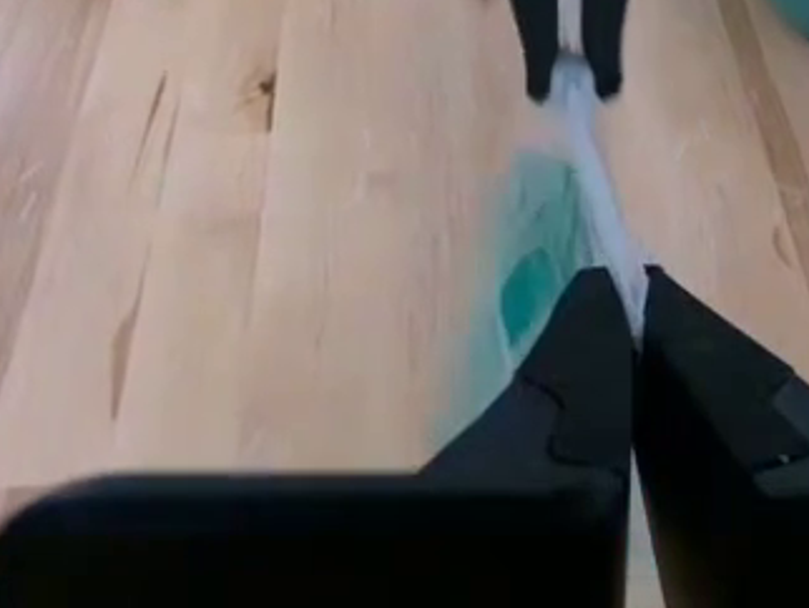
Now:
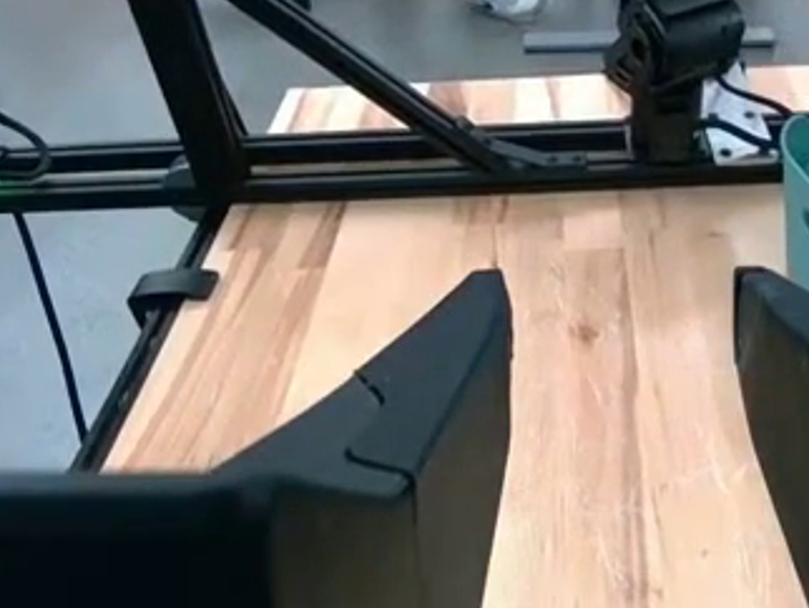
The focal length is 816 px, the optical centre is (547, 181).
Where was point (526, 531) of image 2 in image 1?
[415, 226]
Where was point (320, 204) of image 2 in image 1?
out of view
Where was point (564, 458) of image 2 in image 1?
[460, 140]
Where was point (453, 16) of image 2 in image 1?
out of view
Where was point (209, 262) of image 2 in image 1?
out of view
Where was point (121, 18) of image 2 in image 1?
out of view
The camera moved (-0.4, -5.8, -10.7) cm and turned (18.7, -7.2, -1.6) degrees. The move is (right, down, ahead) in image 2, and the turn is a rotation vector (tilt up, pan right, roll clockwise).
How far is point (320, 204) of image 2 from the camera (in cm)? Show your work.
Same point in image 1: out of view, so can't triangulate
Depth ≈ 66.2 cm
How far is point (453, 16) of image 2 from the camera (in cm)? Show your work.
Same point in image 1: out of view, so can't triangulate
Depth ≈ 268.2 cm
